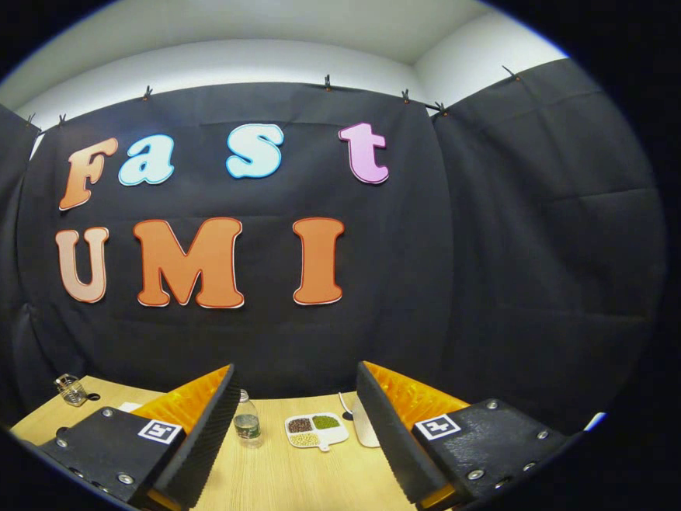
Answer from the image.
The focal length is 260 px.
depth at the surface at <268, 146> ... 77.2 cm
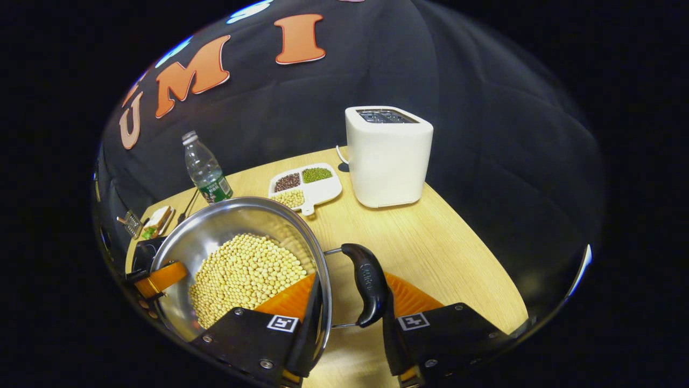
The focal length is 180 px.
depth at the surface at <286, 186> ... 40.1 cm
